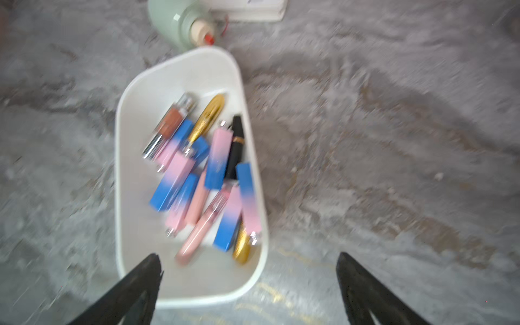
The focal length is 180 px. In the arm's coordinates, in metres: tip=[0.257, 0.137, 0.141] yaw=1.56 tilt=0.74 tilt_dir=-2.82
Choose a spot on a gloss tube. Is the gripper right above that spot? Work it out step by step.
Gloss tube: pixel (176, 224)
Going straight down, the gripper lands at: (282, 231)
Error right in the picture ≈ -0.134 m
Error up in the picture ≈ 0.005 m
Picture right, in the arm's axes = (cos(yaw), sin(yaw)) = (cos(1.56), sin(1.56)) = (0.011, 1.000)
Picture up, in the arm's axes = (-sin(yaw), cos(yaw)) = (-1.000, 0.011)
Move = error right × picture right + error up × picture up = -0.134 × (0.011, 1.000) + 0.005 × (-1.000, 0.011) = (-0.006, -0.134) m
Target = tip + move = (0.257, 0.137) + (-0.006, -0.134) = (0.251, 0.003) m
Distance to move = √((-0.006)² + (-0.134)²) = 0.134 m
Lined up (within 0.02 m)? 0.134 ≥ 0.02, so no
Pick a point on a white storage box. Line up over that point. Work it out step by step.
White storage box: pixel (203, 72)
Going straight down, the gripper lands at: (282, 231)
Error right in the picture ≈ -0.092 m
Error up in the picture ≈ 0.187 m
Picture right, in the arm's axes = (cos(yaw), sin(yaw)) = (cos(1.56), sin(1.56)) = (0.011, 1.000)
Picture up, in the arm's axes = (-sin(yaw), cos(yaw)) = (-1.000, 0.011)
Move = error right × picture right + error up × picture up = -0.092 × (0.011, 1.000) + 0.187 × (-1.000, 0.011) = (-0.188, -0.090) m
Target = tip + move = (0.257, 0.137) + (-0.188, -0.090) = (0.069, 0.047) m
Distance to move = √((-0.188)² + (-0.090)²) = 0.208 m
Lined up already (within 0.02 m)? 0.208 ≥ 0.02, so no
